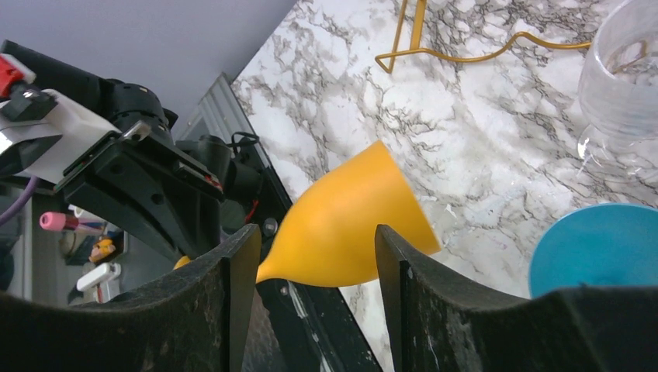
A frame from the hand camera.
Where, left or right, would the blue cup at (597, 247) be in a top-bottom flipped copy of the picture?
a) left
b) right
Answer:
b)
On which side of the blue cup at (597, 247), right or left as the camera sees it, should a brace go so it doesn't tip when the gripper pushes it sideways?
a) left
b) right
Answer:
b)
